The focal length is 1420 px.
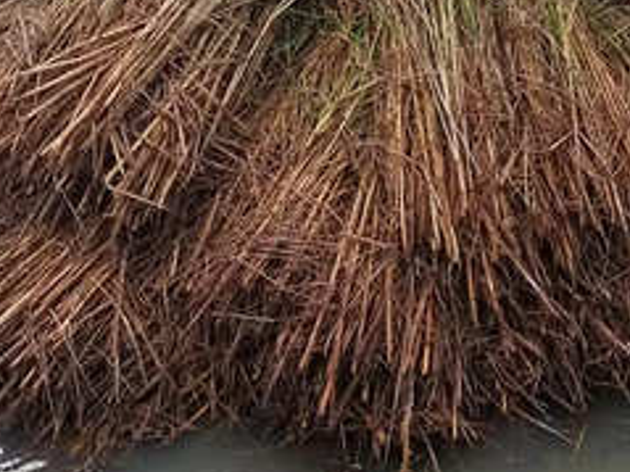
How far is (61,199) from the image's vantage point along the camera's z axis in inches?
156

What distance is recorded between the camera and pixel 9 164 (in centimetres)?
399

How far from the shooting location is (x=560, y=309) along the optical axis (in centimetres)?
360

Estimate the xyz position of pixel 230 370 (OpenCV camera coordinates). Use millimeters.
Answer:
(-211, 344, 3742)

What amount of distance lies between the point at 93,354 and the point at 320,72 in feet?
3.16

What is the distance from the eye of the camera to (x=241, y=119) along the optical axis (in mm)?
3952

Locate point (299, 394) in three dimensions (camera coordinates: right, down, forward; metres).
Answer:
(-0.04, 0.40, 3.65)

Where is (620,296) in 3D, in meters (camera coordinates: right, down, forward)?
(0.80, 0.16, 3.67)

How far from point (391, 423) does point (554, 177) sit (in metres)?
0.75

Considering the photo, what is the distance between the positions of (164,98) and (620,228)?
4.12ft

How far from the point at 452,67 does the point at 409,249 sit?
54 cm

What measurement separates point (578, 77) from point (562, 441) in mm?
973

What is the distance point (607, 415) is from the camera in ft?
12.2

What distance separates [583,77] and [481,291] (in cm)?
69

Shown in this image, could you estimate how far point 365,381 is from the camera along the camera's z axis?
3.55 meters

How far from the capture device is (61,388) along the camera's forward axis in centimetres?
374

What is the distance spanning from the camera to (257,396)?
12.3 ft

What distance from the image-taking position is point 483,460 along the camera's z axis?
3.63 meters
